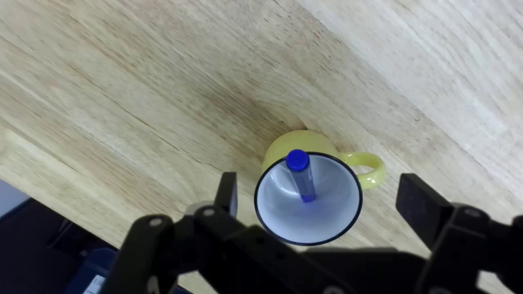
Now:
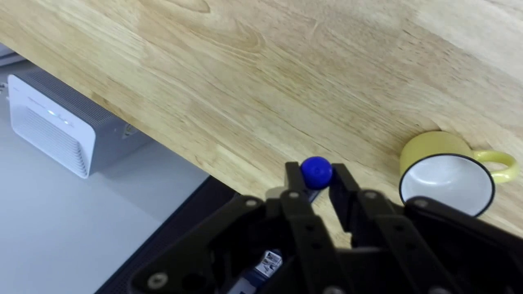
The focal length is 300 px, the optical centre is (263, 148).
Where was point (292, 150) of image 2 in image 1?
[124, 144]
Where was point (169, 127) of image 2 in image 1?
out of view
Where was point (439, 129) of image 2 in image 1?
[305, 128]
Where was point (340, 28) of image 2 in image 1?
out of view
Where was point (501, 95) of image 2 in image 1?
[369, 94]
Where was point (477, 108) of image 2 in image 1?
[345, 107]
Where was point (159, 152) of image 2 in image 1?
out of view
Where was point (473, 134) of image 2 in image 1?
[340, 138]
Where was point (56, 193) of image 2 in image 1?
out of view
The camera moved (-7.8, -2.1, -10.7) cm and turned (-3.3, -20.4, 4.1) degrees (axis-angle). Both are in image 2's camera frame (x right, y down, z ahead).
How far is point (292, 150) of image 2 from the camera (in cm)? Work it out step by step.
Same point in image 1: (124, 144)
Lens distortion: small
With the camera's turn undone = (124, 144) rotated by (3.3, 20.4, -4.1) degrees = (239, 133)
Parallax in x = 239 - 292 = -53 px
Pixels from centre = 239 - 263 = -24 px
Depth = (focal length · move right - pixels from centre · move ahead) / parallax = (300 · (-7.8) - (-24) · (-10.7)) / (-53) = (-2340 - 256.8) / (-53) = -2596.8 / (-53) = 49.0 cm
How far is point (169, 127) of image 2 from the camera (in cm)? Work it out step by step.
Same point in image 1: out of view, so can't triangulate
Depth by eye ≈ 56.0 cm
